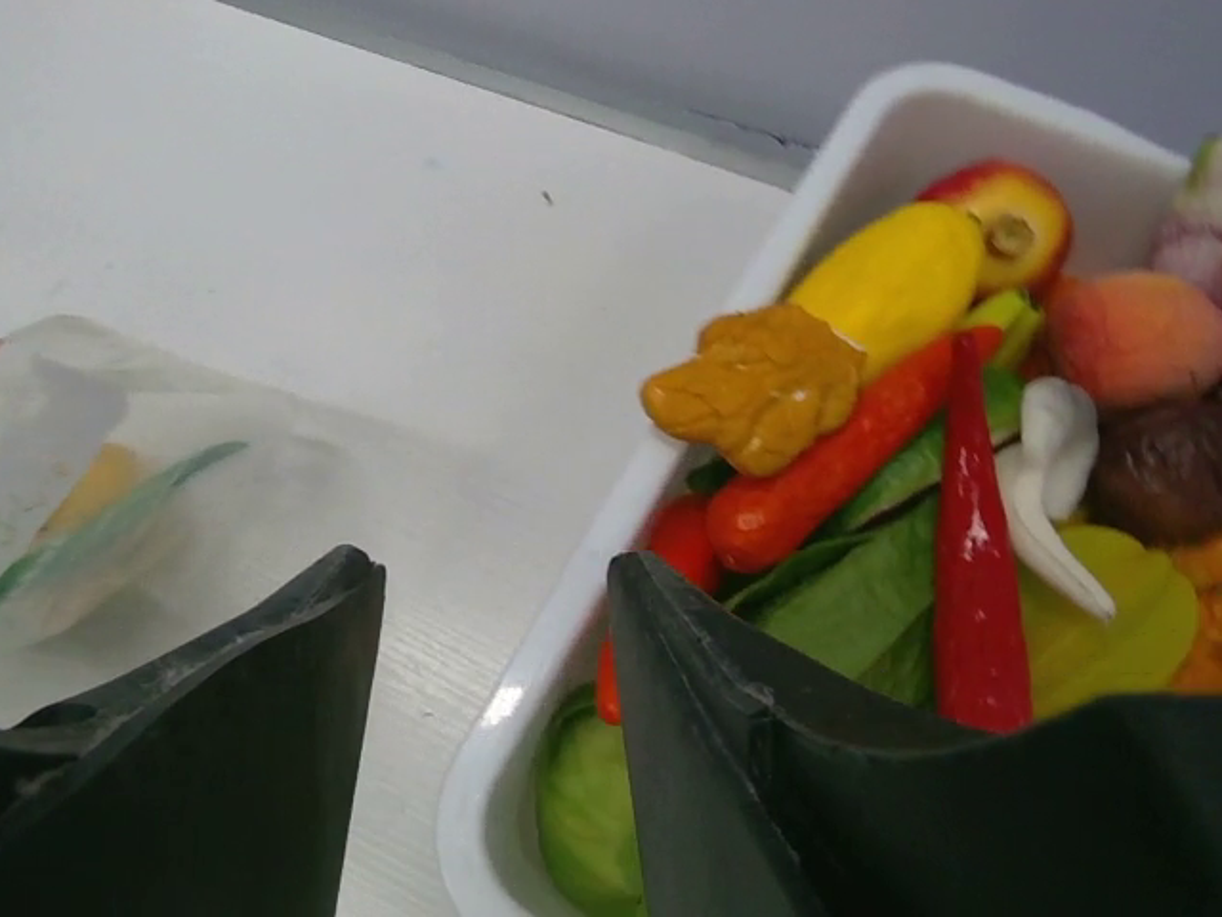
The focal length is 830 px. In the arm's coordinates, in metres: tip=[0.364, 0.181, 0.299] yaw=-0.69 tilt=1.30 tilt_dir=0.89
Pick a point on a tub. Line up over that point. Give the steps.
Tub: at (506, 767)
Where the gripper would land: (521, 683)
Gap right in the image: about -0.005 m
Gap up in the image: about -0.026 m
Image right, in the arm's axes = (cos(yaw), sin(yaw)) = (cos(-0.69), sin(-0.69)) = (0.771, -0.637)
Image up, in the arm's axes = (-sin(yaw), cos(yaw)) = (0.637, 0.771)
Move = gap right * image right + gap up * image up = -0.005 * (0.771, -0.637) + (-0.026) * (0.637, 0.771) = (-0.020, -0.017) m
Target = tip + move = (0.364, 0.181) + (-0.020, -0.017) = (0.344, 0.164) m
Length of the move = sqrt((-0.020)^2 + (-0.017)^2) = 0.026 m
Lined up before moving (within 0.02 m)? 0.026 >= 0.02, so no
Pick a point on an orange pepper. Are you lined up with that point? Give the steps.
Orange pepper: at (821, 467)
Where the gripper would land: (521, 683)
Gap right in the image: about 0.116 m
Gap up in the image: about 0.081 m
Image right, in the arm's axes = (cos(yaw), sin(yaw)) = (cos(-0.69), sin(-0.69)) = (0.771, -0.637)
Image up, in the arm's axes = (-sin(yaw), cos(yaw)) = (0.637, 0.771)
Move = gap right * image right + gap up * image up = 0.116 * (0.771, -0.637) + 0.081 * (0.637, 0.771) = (0.141, -0.011) m
Target = tip + move = (0.364, 0.181) + (0.141, -0.011) = (0.505, 0.170) m
Length of the move = sqrt(0.141^2 + (-0.011)^2) = 0.141 m
Lined up (within 0.02 m)? 0.141 >= 0.02, so no
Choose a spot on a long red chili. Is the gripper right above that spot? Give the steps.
Long red chili: at (974, 535)
Where the gripper would land: (521, 683)
Gap right in the image: about 0.165 m
Gap up in the image: about 0.052 m
Image right, in the arm's axes = (cos(yaw), sin(yaw)) = (cos(-0.69), sin(-0.69)) = (0.771, -0.637)
Image up, in the arm's axes = (-sin(yaw), cos(yaw)) = (0.637, 0.771)
Move = gap right * image right + gap up * image up = 0.165 * (0.771, -0.637) + 0.052 * (0.637, 0.771) = (0.160, -0.065) m
Target = tip + move = (0.364, 0.181) + (0.160, -0.065) = (0.524, 0.116) m
Length of the move = sqrt(0.160^2 + (-0.065)^2) = 0.173 m
Lined up (within 0.02 m)? 0.173 >= 0.02, so no
